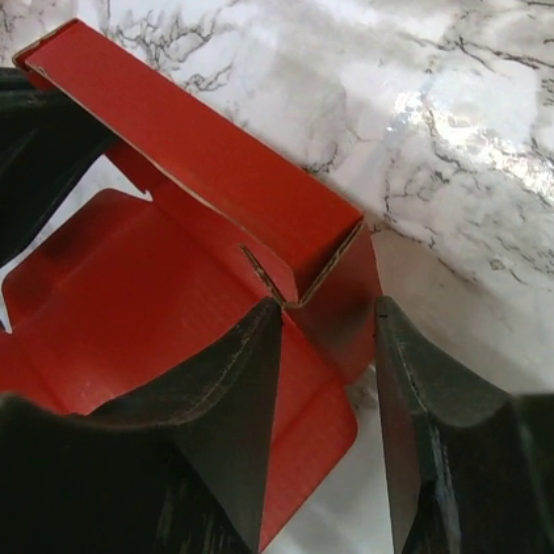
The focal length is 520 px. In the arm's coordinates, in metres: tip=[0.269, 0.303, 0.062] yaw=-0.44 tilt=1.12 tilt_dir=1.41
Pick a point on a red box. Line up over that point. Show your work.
Red box: pixel (141, 281)
Going straight down, the gripper lands at: (395, 314)
Offset right in the image ≈ -0.086 m
Offset up in the image ≈ 0.014 m
Image right, in the arm's axes = (cos(yaw), sin(yaw)) = (cos(-0.44), sin(-0.44)) = (0.905, -0.426)
Image up, in the arm's axes = (-sin(yaw), cos(yaw)) = (0.426, 0.905)
Move = offset right · image right + offset up · image up = -0.086 · (0.905, -0.426) + 0.014 · (0.426, 0.905) = (-0.072, 0.049) m
Goal = tip + move = (0.269, 0.303) + (-0.072, 0.049) = (0.197, 0.352) m
Length of the move = √((-0.072)² + 0.049²) = 0.087 m
Lined up before moving (within 0.02 m)? 0.087 ≥ 0.02, so no
